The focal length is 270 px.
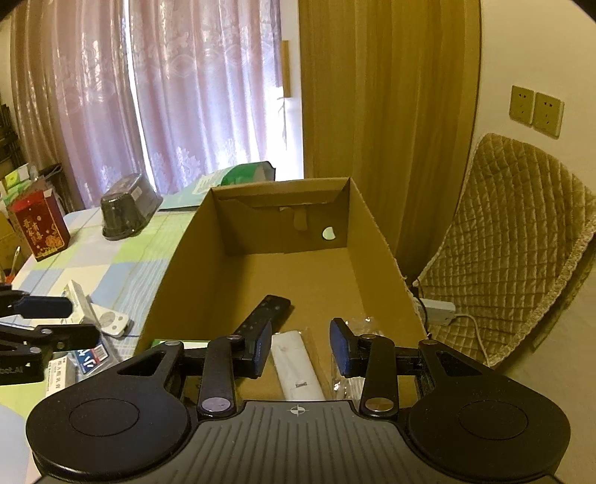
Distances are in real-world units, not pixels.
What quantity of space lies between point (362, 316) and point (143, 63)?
1.561 m

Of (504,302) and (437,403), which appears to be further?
(504,302)

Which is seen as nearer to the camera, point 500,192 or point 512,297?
point 512,297

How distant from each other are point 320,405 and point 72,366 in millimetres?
400

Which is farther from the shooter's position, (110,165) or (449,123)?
(110,165)

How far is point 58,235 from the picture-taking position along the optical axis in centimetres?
48.8

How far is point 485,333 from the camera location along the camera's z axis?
0.542 meters

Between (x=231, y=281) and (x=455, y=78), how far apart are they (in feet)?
2.408

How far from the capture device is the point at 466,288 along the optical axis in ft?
2.091

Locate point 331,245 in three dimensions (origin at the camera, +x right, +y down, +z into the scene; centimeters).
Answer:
(5.8, -2.0, 45.9)

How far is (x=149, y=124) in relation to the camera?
1252mm

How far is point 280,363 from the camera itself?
28.3 centimetres

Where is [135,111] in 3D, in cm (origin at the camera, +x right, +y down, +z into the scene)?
(-87.1, -79.4, 117.0)

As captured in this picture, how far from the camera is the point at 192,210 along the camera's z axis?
0.605 metres

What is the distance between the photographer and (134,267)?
0.455m

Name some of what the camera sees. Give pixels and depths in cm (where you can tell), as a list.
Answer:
- open cardboard box [373, 231]: 29.3 cm
- red carton [39, 227]
- quilted chair [522, 238]: 44.6 cm
- power strip [436, 309]: 67.5 cm
- dark plastic container [129, 210]: 52.8 cm
- black remote [265, 317]

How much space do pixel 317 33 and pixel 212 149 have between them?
1.063 meters

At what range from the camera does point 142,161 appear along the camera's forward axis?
134.8cm
